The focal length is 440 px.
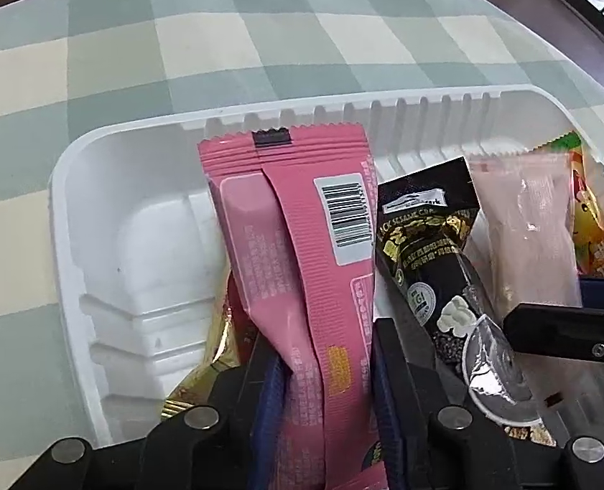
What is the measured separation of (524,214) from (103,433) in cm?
17.3

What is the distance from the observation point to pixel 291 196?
107 mm

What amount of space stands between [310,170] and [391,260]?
77 millimetres

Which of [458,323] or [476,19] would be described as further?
[476,19]

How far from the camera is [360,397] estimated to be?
0.107 m

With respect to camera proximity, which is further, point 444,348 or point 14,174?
point 14,174

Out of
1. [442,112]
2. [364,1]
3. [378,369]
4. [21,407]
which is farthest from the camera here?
[364,1]

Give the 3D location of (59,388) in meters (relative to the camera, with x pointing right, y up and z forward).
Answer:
(-0.088, -0.053, 0.138)

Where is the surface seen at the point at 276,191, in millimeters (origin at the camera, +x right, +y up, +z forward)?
(-6, 13, 106)

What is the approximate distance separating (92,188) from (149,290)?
4.5 cm

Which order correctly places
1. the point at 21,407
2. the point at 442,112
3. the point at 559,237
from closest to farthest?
the point at 21,407 < the point at 559,237 < the point at 442,112

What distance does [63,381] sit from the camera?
140 millimetres

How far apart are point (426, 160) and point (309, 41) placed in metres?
0.111

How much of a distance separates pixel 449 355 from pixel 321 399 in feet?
0.201

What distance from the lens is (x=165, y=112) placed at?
0.694 feet

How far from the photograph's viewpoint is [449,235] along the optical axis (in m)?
0.165

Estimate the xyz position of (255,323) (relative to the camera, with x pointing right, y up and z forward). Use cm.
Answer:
(-1.1, -1.9, 10.5)

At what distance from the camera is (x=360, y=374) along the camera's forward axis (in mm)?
107

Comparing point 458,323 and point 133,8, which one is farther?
point 133,8

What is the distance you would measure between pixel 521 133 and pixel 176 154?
0.685 feet

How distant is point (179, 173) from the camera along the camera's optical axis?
18.0cm

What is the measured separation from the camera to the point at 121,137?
159 millimetres

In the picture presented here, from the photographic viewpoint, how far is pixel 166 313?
0.161 metres
